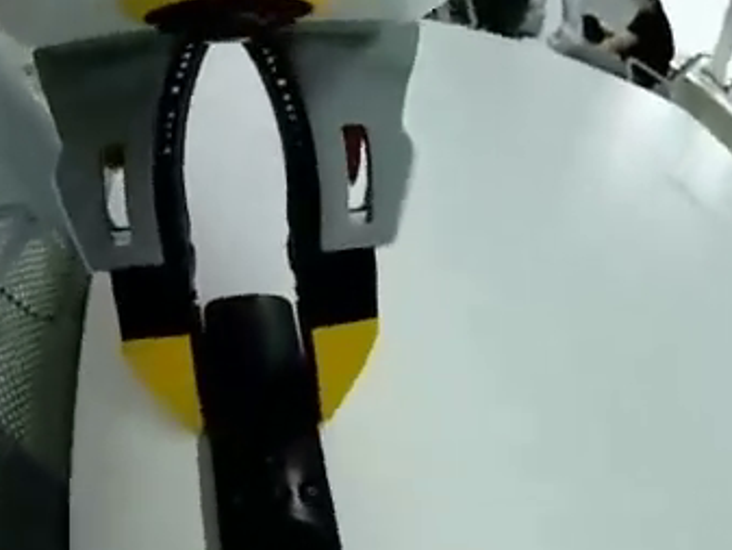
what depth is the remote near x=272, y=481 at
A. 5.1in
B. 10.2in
A
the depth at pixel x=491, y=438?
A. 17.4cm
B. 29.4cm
A
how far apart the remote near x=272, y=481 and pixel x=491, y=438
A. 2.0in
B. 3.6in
B
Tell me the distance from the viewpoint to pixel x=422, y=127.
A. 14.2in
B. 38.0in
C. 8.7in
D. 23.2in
A
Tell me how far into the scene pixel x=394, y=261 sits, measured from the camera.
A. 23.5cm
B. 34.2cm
A
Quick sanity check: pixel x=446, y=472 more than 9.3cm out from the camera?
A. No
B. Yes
B
